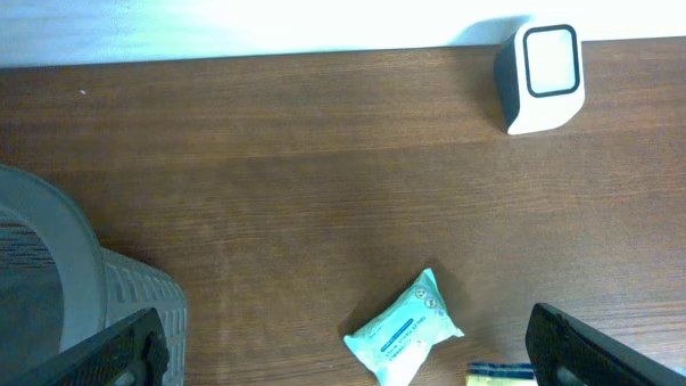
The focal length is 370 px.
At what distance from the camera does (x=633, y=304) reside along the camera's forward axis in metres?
0.47

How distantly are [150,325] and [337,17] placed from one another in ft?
1.48

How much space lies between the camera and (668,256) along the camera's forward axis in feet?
1.58

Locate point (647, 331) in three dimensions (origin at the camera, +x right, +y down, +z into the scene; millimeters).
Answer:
(389, 177, 458)

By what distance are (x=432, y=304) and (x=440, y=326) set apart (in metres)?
0.03

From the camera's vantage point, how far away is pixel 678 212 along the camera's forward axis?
19.62 inches

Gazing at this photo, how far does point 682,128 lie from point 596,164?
0.505 ft

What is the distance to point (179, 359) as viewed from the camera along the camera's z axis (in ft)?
1.32

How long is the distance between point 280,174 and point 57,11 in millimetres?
305

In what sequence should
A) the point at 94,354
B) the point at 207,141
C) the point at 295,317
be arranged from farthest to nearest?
the point at 207,141 → the point at 295,317 → the point at 94,354

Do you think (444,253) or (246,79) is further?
(246,79)

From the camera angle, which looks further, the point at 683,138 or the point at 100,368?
the point at 683,138

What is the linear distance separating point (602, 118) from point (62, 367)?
2.101ft

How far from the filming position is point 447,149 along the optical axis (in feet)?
1.64

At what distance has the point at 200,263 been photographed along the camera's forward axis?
450mm

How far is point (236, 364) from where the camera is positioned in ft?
1.40

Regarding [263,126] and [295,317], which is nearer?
[295,317]

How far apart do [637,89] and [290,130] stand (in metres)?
0.52

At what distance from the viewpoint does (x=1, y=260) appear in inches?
15.34

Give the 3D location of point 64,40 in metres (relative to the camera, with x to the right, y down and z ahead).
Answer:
(-0.346, -0.189, 0.461)

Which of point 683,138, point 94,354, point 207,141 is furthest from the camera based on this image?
point 683,138

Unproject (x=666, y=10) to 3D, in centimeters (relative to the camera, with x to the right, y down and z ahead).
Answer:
(43.9, -24.8, 49.2)

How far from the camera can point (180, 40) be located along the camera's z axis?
0.48 metres
